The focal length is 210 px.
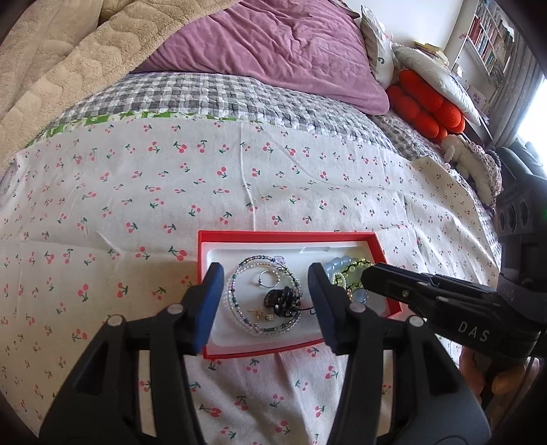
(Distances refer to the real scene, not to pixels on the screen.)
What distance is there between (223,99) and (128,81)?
220 mm

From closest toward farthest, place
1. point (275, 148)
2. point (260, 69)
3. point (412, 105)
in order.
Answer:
point (275, 148) < point (260, 69) < point (412, 105)

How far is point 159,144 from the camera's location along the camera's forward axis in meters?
0.239

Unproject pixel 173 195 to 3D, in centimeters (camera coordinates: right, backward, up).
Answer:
(-9.6, -20.7, 2.2)

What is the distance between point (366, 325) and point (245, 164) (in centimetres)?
25.2

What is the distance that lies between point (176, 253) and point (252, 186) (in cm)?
12.5

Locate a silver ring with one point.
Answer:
(268, 278)

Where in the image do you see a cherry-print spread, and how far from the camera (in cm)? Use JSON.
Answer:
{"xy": [137, 192], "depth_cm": 19.7}

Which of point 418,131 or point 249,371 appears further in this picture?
point 418,131

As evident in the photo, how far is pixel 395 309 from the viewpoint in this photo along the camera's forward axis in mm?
161

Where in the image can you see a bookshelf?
(489, 38)

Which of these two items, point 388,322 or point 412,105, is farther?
point 412,105

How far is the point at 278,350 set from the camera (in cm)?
12.0

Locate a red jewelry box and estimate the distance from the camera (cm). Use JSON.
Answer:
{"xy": [287, 235], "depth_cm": 17.4}

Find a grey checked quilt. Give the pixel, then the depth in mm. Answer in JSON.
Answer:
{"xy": [205, 96], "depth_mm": 294}

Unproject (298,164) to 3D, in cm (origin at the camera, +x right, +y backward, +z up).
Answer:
(5.1, -30.8, 7.7)

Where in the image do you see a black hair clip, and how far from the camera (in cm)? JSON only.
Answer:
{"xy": [282, 301], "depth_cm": 14.7}

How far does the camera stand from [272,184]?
273 millimetres

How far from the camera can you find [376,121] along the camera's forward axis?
1.897 feet

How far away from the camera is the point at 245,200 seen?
0.234 meters

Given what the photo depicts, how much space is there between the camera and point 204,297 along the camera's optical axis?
8.5 centimetres

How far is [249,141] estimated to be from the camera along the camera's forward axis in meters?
0.281

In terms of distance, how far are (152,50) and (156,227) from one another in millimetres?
400
